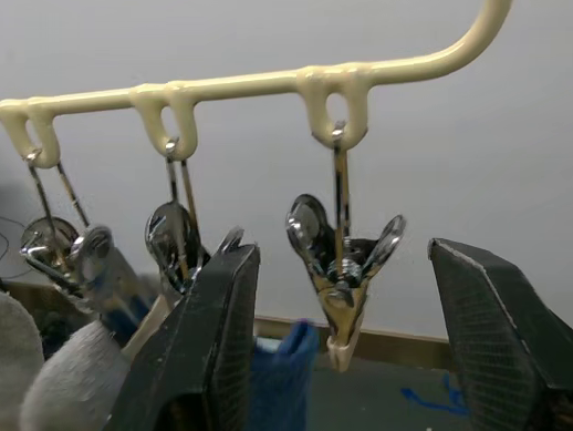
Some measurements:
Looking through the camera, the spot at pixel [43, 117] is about 0.181 m away.
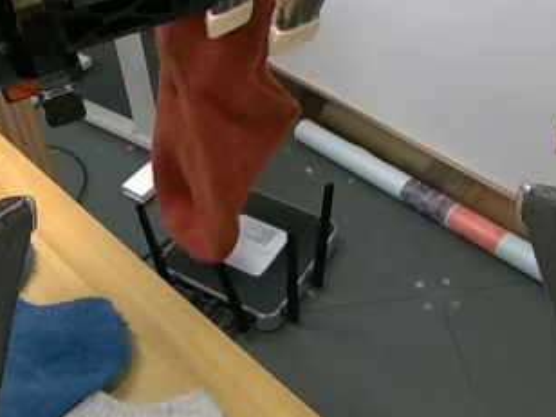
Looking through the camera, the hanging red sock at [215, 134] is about 0.314 m away.
